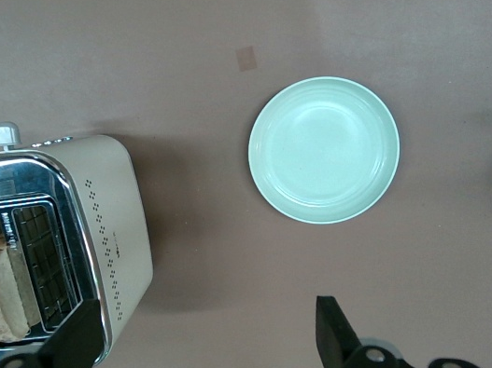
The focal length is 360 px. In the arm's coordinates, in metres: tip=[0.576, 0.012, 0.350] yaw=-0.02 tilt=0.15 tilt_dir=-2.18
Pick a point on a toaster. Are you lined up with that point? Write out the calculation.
Toaster: at (109, 229)
Where the gripper would land: (247, 159)
Gap right in the image ≈ -0.151 m
Gap up in the image ≈ -0.053 m
Image right, in the arm's axes = (cos(yaw), sin(yaw)) = (cos(-0.02), sin(-0.02)) = (1.000, -0.020)
Image up, in the arm's axes = (-sin(yaw), cos(yaw)) = (0.020, 1.000)
Move = gap right * image right + gap up * image up = -0.151 * (1.000, -0.020) + (-0.053) * (0.020, 1.000) = (-0.152, -0.050) m
Target = tip + move = (0.576, 0.012) + (-0.152, -0.050) = (0.424, -0.038) m
Length of the move = sqrt((-0.152)^2 + (-0.050)^2) = 0.160 m
Lined up (within 0.02 m)? 0.160 >= 0.02, so no
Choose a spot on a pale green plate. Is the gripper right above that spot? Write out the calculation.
Pale green plate: at (323, 149)
Where the gripper would land: (247, 159)
Gap right in the image ≈ 0.105 m
Gap up in the image ≈ 0.014 m
Image right, in the arm's axes = (cos(yaw), sin(yaw)) = (cos(-0.02), sin(-0.02)) = (1.000, -0.020)
Image up, in the arm's axes = (-sin(yaw), cos(yaw)) = (0.020, 1.000)
Move = gap right * image right + gap up * image up = 0.105 * (1.000, -0.020) + 0.014 * (0.020, 1.000) = (0.105, 0.012) m
Target = tip + move = (0.576, 0.012) + (0.105, 0.012) = (0.681, 0.024) m
Length of the move = sqrt(0.105^2 + 0.012^2) = 0.106 m
Lined up (within 0.02 m)? 0.106 >= 0.02, so no
